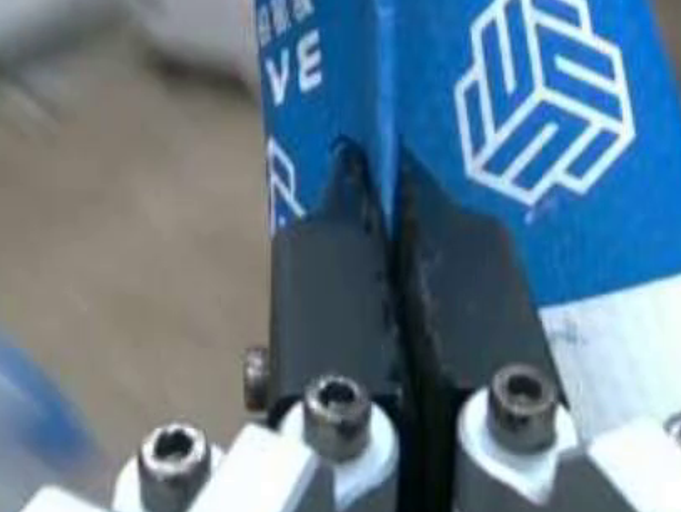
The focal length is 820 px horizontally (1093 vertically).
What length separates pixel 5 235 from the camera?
1.021 metres

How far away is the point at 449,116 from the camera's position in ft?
0.446

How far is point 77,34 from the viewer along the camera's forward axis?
61.75 inches

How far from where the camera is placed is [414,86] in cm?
13.6

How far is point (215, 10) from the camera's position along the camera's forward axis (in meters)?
1.282

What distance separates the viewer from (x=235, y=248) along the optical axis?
95.9 centimetres

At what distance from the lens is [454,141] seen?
13.6 cm

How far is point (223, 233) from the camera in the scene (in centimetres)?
99.0

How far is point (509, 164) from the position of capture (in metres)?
0.137
